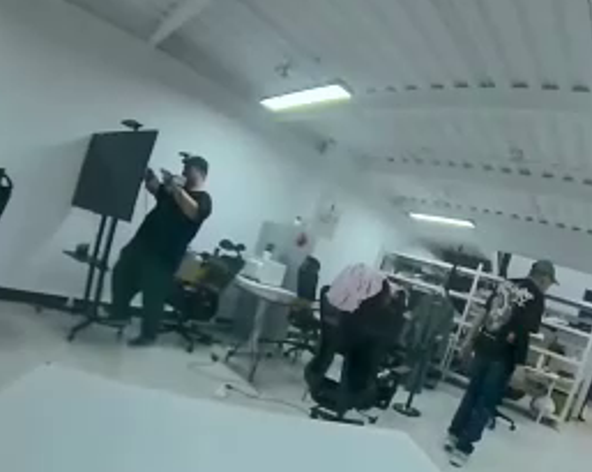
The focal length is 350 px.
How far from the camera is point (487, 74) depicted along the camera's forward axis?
2.321 metres

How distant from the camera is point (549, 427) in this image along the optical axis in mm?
3081

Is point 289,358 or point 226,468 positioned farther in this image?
point 289,358

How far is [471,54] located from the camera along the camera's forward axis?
2222 millimetres

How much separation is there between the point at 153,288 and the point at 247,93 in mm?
2492

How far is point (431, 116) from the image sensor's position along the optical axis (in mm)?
3214

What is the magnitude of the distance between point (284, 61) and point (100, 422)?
3.482 metres

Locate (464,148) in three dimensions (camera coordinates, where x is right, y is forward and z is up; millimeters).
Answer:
(1714, 3484, 1009)

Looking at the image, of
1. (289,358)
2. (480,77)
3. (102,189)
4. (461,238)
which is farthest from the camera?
(461,238)

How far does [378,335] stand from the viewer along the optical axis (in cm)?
178.5

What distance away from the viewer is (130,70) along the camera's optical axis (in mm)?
3439

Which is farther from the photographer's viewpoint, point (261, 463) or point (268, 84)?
point (268, 84)

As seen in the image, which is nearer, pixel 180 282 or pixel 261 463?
pixel 261 463

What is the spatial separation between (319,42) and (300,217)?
2.102 metres

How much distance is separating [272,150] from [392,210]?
86.54 inches

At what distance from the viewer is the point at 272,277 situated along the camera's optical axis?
11.906 ft

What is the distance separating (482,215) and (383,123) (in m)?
2.095

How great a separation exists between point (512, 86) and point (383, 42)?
1.006 metres

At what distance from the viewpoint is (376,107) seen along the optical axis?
322.4 cm

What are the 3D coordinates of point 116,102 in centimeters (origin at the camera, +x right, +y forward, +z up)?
(-173.2, 341.7, 130.8)

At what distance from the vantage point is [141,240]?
9.439 feet

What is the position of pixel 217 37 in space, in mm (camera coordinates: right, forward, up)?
(-795, 3376, 1879)

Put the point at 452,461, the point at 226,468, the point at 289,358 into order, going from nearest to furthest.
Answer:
the point at 226,468 → the point at 452,461 → the point at 289,358
